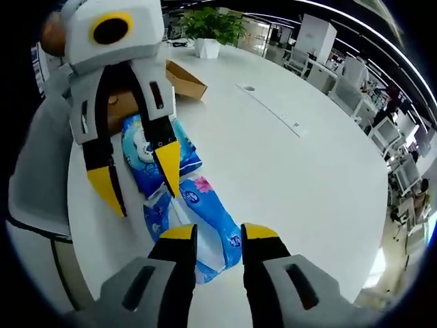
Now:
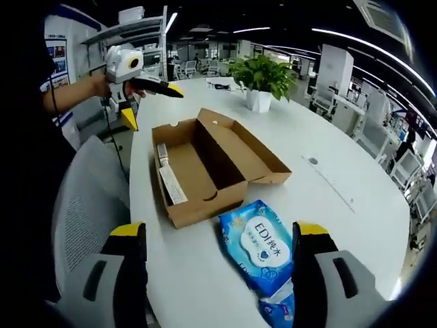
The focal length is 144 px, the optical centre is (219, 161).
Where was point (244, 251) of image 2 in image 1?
[134, 146]
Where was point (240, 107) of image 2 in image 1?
[188, 56]
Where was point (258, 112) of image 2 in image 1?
[206, 58]
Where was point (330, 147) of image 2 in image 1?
[279, 84]
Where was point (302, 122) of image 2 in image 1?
[252, 66]
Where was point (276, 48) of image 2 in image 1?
[256, 16]
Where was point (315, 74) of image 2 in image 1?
[294, 40]
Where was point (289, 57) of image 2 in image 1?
[269, 25]
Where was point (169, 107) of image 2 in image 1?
hidden
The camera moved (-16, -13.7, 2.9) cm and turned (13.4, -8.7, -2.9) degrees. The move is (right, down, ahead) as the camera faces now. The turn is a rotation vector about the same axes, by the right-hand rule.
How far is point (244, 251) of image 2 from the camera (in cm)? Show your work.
Same point in image 1: (134, 146)
Lens distortion: too large to triangulate
Depth by eye: about 21.7 cm
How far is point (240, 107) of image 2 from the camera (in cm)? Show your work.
Same point in image 1: (188, 56)
Lens distortion: too large to triangulate
Depth by eye: about 79.5 cm
